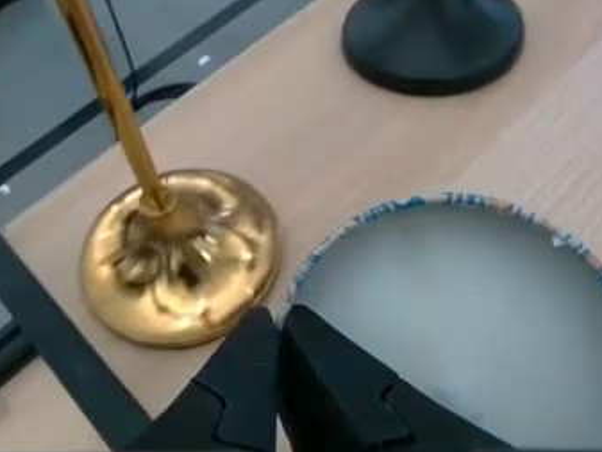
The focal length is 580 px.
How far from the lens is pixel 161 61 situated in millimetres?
1829

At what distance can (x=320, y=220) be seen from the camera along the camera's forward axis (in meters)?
0.194

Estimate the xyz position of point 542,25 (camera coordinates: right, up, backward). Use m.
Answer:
(0.093, 0.079, -0.242)

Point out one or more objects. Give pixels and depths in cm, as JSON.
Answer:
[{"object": "white candle", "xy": [481, 318], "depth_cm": 11.6}]

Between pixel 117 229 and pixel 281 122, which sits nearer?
pixel 117 229

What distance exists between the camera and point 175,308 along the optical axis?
169 millimetres

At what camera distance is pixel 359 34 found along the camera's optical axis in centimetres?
23.3

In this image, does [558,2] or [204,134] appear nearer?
[204,134]

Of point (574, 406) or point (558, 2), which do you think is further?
point (558, 2)

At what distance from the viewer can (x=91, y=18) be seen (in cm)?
11.5

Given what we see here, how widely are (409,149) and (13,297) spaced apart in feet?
0.454

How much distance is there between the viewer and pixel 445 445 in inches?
2.41

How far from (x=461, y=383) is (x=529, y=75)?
0.493ft

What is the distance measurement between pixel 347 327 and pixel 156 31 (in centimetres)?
199.6

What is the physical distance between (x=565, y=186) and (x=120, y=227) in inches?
5.64

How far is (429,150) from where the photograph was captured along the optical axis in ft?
0.684

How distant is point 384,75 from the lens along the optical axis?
0.734 ft

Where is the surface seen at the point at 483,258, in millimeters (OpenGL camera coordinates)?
(34, -6, -117)
